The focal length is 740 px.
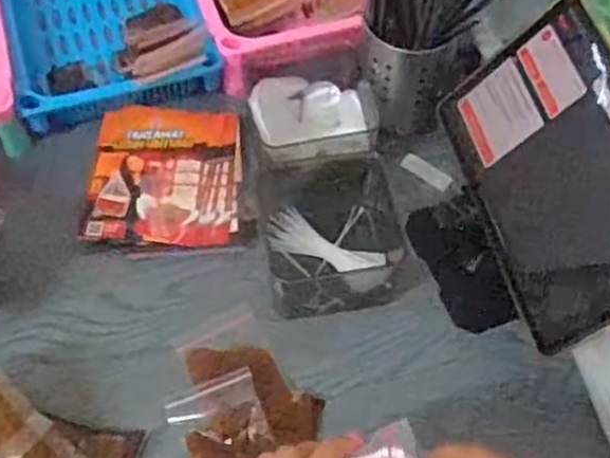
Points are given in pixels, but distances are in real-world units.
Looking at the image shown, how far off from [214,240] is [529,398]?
307mm

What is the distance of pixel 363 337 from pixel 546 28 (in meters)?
0.302

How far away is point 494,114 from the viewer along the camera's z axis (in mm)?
628

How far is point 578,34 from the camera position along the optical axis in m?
0.572

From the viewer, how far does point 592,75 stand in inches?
22.00

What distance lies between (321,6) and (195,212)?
0.285 m

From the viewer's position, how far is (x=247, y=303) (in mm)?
649

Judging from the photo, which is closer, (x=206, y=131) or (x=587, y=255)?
(x=587, y=255)

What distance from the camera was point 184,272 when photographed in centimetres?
66.6

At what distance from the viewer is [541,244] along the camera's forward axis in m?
0.580

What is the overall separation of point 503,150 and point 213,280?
0.909 ft

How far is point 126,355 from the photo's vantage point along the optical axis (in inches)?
25.35

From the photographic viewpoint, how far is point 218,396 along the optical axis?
2.000 feet

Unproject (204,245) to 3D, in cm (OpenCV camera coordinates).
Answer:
(-9.0, 1.5, 67.0)

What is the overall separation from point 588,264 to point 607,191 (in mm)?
57

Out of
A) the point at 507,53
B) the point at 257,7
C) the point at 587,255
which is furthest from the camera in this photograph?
the point at 257,7

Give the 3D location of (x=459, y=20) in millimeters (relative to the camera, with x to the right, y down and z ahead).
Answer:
(136, -183, 637)

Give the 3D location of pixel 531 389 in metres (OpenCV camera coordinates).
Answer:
(0.193, 0.137, 0.627)

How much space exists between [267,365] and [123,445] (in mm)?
128

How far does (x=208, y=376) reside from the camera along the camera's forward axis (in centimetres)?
62.3

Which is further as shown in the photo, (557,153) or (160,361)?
(160,361)

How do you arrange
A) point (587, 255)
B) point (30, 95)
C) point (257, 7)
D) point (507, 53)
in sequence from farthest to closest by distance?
point (257, 7) → point (30, 95) → point (507, 53) → point (587, 255)
